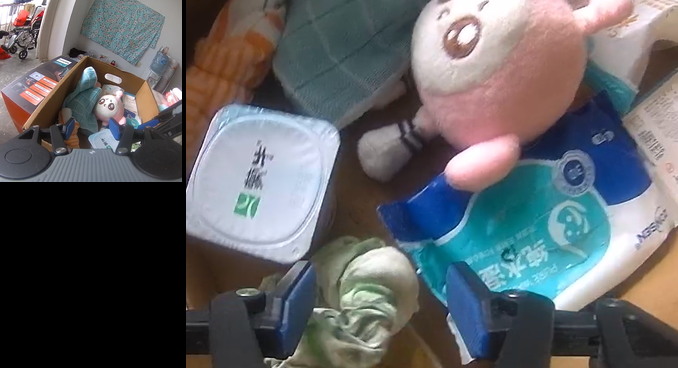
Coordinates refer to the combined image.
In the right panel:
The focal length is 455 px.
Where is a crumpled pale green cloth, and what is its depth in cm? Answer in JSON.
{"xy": [367, 329], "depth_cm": 17.1}
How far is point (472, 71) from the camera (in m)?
0.187
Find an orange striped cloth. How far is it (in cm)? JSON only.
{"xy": [211, 84], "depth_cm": 23.2}
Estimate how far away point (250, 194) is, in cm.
19.6
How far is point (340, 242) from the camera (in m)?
0.208
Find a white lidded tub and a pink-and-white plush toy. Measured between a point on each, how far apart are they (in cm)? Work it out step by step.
White lidded tub: pixel (257, 184), depth ~ 19.7 cm
Pink-and-white plush toy: pixel (499, 64), depth ~ 18.4 cm
Offset in the image plane ~ 11.7 cm
Depth offset = 19.7 - 18.4 = 1.3 cm
Total distance = sqrt(offset in the image plane**2 + depth offset**2) = sqrt(11.7**2 + 1.3**2) = 11.8 cm
